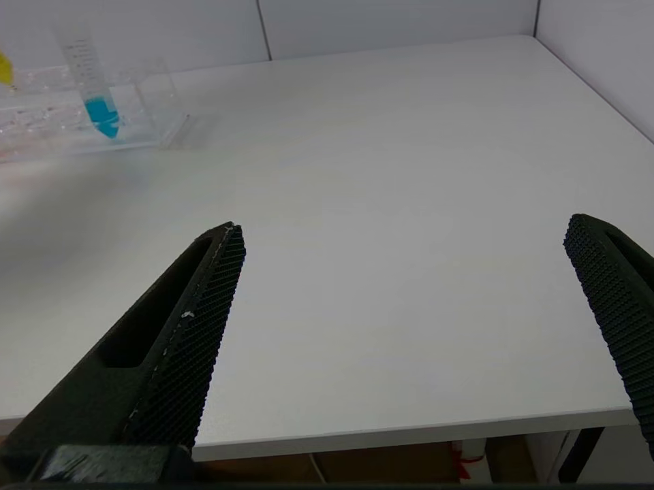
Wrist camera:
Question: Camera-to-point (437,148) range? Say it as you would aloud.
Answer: Forty-seven centimetres

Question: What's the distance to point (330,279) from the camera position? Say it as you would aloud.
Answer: Thirty-four centimetres

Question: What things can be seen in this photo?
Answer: There are two ridged gripper fingers, a table, a clear plastic rack or tray, a clear tube with coloured contents, part of a yellow object, and plain panels behind the table.

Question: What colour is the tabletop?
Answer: The tabletop is white.

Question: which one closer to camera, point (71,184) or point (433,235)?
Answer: Point (433,235)

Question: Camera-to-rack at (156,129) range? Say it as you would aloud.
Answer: Fifty-eight centimetres

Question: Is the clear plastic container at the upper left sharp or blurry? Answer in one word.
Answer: Blurry

